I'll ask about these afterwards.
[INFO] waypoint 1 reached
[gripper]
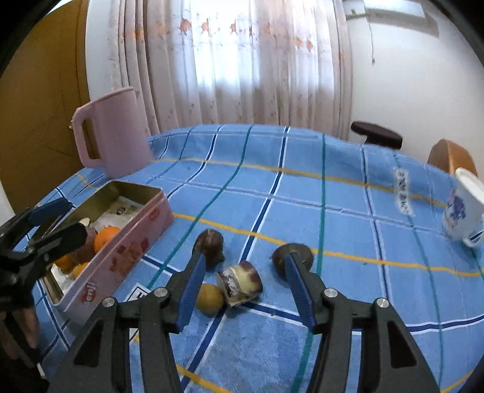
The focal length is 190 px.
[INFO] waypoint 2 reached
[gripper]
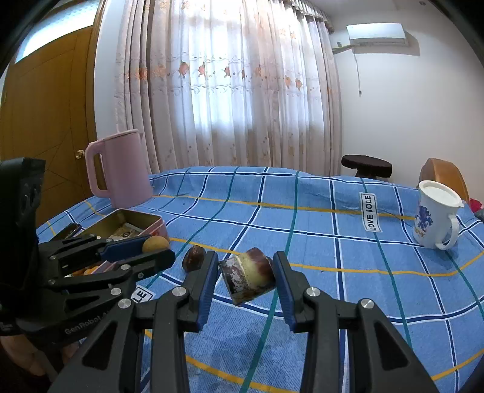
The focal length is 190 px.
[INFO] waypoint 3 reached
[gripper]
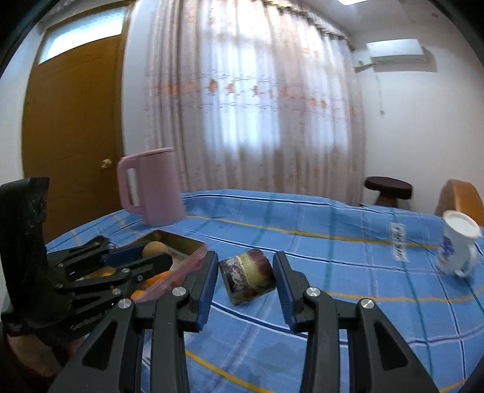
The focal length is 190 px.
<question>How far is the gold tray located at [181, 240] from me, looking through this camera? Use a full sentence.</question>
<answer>The distance between the lens and the gold tray located at [181, 240] is 33.5 centimetres.</answer>
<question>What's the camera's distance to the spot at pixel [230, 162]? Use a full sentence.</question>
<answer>The spot at pixel [230, 162] is at a depth of 125.7 centimetres.</answer>
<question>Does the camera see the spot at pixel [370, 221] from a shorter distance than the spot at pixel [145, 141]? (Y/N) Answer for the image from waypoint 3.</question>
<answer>Y</answer>
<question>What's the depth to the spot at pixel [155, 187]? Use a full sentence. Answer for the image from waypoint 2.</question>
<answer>From the lens, the spot at pixel [155, 187] is about 55.3 centimetres away.</answer>
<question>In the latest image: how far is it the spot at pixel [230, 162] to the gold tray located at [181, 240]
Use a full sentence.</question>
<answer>Measured in 3D, the distance from the spot at pixel [230, 162] to the gold tray located at [181, 240] is 99.7 centimetres.</answer>
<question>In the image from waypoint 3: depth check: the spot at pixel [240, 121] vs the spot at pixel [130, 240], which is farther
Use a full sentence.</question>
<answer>Measured from the camera, the farther of the spot at pixel [240, 121] and the spot at pixel [130, 240] is the spot at pixel [240, 121].</answer>
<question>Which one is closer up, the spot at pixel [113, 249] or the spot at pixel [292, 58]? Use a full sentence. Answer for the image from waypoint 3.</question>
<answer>When the spot at pixel [113, 249] and the spot at pixel [292, 58] are compared by distance to the camera, the closer is the spot at pixel [113, 249].</answer>
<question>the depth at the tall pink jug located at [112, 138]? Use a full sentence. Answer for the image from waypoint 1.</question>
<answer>The range from the camera to the tall pink jug located at [112, 138] is 33.3 centimetres.</answer>
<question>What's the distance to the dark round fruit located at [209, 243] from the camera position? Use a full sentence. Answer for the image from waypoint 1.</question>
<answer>The dark round fruit located at [209, 243] is at a depth of 16.6 centimetres.</answer>
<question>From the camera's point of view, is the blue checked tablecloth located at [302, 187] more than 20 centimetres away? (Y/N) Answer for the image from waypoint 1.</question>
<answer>Y</answer>
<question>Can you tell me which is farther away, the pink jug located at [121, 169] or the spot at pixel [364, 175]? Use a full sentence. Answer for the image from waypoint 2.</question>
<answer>Comparing the pink jug located at [121, 169] with the spot at pixel [364, 175], the object at greater depth is the spot at pixel [364, 175].</answer>
